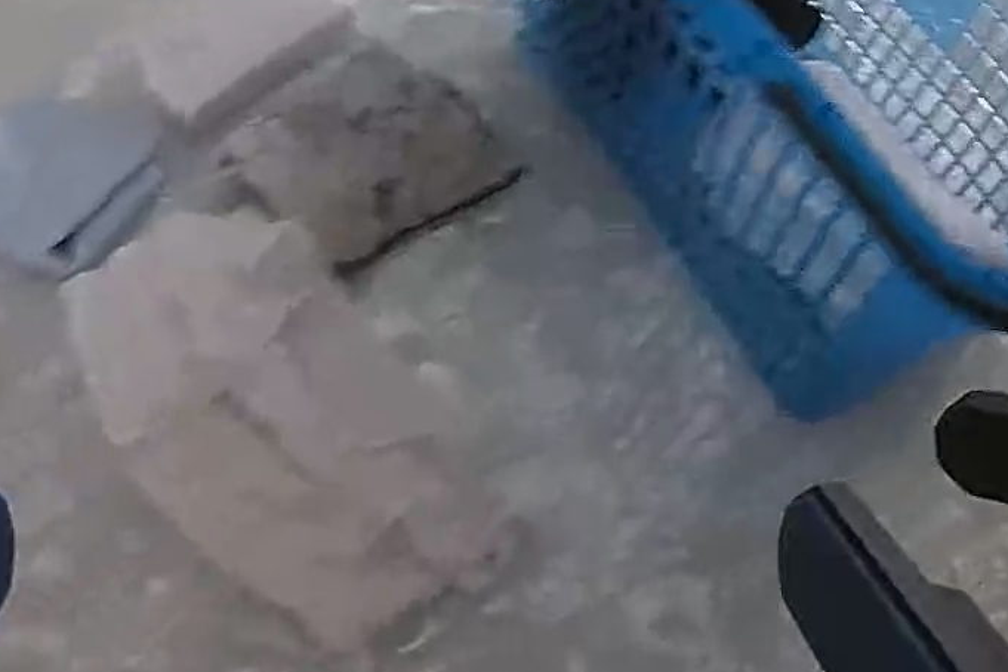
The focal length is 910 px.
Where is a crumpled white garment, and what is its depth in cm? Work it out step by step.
Pixel: (287, 412)
Endpoints: (168, 516), (376, 338)
Size in the image = √((376 - 168)² + (516 - 338)²) = 274 px
Real size ≈ 9.4 cm
Distance = focal length · real size / size in the image = 910 · 9.4 / 274 = 31.2 cm
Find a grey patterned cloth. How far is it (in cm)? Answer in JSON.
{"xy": [376, 160], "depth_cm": 34.9}
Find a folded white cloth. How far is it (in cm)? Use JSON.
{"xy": [250, 34], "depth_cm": 37.6}
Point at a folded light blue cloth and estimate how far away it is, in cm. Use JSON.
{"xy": [58, 175], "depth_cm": 35.0}
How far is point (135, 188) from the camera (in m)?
0.344
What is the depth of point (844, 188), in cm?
20.1
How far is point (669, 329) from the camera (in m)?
0.320
